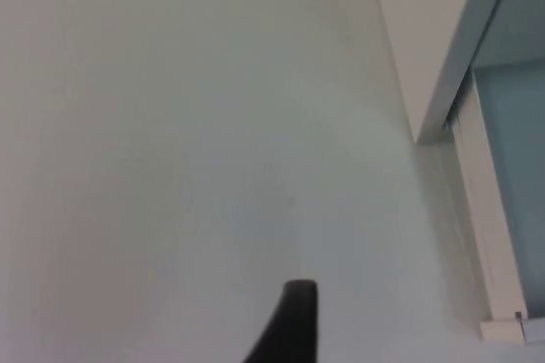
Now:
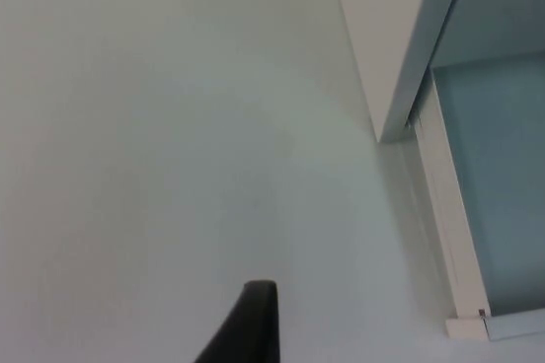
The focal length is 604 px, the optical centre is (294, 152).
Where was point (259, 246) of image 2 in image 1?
[294, 242]
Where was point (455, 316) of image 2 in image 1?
[490, 318]
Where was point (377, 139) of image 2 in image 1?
[414, 139]
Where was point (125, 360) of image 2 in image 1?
[163, 349]
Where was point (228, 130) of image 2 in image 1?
[266, 128]
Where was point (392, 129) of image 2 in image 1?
[430, 129]
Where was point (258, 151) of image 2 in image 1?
[295, 149]
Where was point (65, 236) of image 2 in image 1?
[107, 227]
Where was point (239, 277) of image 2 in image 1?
[275, 272]
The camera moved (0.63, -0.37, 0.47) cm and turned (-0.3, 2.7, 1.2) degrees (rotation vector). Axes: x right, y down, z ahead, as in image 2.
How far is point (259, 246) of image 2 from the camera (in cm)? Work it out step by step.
Same point in image 1: (294, 242)
Lens distortion: small
Corrected for the turn = (294, 242) rotated by (0.3, -2.7, -1.2) degrees = (267, 239)
Parallax in x = 267 − 259 = 8 px, too small to triangulate
Depth ≈ 41.2 cm
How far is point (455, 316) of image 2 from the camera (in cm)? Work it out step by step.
Same point in image 1: (490, 318)
Lens distortion: small
Corrected for the turn = (490, 318) rotated by (0.3, -2.7, -1.2) degrees = (462, 309)
Parallax in x = 462 − 455 = 7 px, too small to triangulate
Depth ≈ 39.2 cm
